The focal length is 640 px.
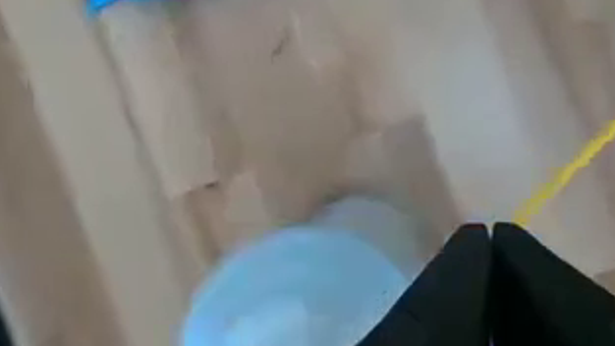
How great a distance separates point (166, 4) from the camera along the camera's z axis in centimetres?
33.9

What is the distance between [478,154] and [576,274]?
245mm

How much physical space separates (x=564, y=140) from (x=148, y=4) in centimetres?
22.3

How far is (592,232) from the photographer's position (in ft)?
1.01

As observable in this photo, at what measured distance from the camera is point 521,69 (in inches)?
12.23

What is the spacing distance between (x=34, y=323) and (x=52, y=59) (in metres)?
0.13

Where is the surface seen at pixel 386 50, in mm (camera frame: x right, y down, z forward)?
(41, -62, 322)

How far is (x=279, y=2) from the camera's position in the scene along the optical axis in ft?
1.08

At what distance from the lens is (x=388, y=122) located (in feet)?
1.06

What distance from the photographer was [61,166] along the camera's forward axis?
1.150 feet

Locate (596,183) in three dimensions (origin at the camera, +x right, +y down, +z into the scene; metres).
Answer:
(0.148, 0.006, 0.307)

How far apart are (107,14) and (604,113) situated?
0.846 ft

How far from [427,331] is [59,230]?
0.32 meters

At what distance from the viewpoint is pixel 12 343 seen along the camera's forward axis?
357mm

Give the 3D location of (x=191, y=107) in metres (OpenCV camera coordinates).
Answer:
(-0.056, -0.034, 0.339)

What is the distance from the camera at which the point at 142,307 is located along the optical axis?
0.35 metres

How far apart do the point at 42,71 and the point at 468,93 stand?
21.6 cm

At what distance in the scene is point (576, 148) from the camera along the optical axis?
30.8 centimetres
